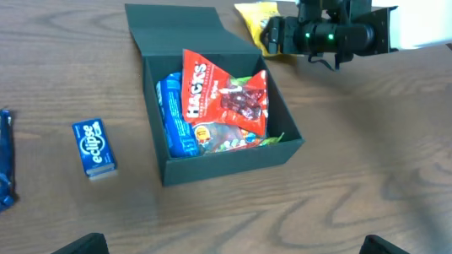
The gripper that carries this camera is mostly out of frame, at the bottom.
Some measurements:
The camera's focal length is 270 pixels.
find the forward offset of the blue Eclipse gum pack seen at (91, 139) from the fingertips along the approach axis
about 10.8in
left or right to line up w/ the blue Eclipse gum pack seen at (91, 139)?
left
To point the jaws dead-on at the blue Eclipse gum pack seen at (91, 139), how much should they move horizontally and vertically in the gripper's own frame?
7.6in left and 3.1in down
